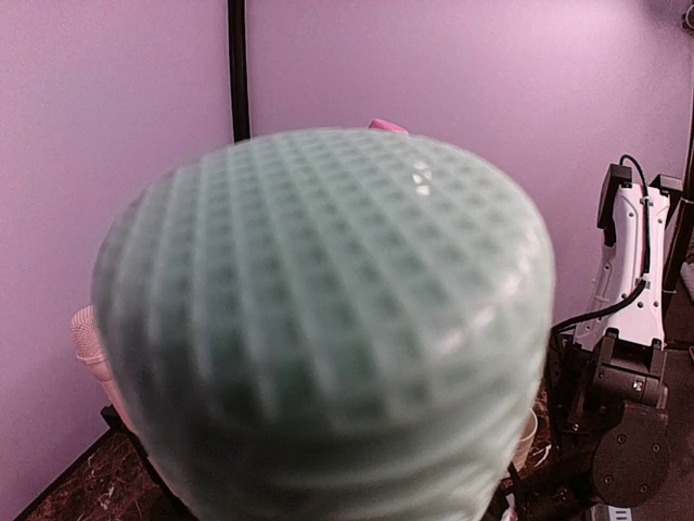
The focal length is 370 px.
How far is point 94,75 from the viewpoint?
44.9cm

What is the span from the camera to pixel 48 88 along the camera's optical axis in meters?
0.379

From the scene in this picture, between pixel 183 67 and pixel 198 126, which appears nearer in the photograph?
pixel 183 67

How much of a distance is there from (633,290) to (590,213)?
47.6 centimetres

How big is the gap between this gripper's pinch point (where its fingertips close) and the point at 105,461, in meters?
0.595

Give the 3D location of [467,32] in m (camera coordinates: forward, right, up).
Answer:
(0.604, 0.255, 0.451)

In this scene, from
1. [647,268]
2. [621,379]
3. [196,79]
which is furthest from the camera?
[196,79]

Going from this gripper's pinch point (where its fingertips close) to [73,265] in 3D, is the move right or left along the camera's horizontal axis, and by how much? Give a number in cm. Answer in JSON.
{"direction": "left", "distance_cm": 41.2}

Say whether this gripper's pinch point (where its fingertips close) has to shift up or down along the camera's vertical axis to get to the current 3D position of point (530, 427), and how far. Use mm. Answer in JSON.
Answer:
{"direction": "down", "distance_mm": 170}

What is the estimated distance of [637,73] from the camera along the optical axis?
506 mm

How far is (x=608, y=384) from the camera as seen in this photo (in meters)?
0.239

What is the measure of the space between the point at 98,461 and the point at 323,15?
95.6cm

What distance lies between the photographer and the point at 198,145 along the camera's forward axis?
2.372ft

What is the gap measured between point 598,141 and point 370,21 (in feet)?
1.723

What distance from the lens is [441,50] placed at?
0.638m

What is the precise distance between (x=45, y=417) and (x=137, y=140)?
0.490 metres

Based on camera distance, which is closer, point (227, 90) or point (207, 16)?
point (207, 16)

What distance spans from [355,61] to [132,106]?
1.478 ft

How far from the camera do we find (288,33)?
723 millimetres

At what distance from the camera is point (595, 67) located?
0.538m

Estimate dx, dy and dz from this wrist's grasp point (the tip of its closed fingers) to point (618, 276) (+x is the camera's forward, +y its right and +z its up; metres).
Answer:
(0.192, 0.264, 0.041)

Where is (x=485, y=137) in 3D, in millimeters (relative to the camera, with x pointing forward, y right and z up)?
(675, 294, 249)

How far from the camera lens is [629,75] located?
1.686ft

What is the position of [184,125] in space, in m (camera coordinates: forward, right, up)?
(0.673, -0.308, 0.275)

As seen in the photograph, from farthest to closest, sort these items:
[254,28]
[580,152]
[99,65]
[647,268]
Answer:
[254,28] > [580,152] > [99,65] > [647,268]

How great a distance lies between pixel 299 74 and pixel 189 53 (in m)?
0.248
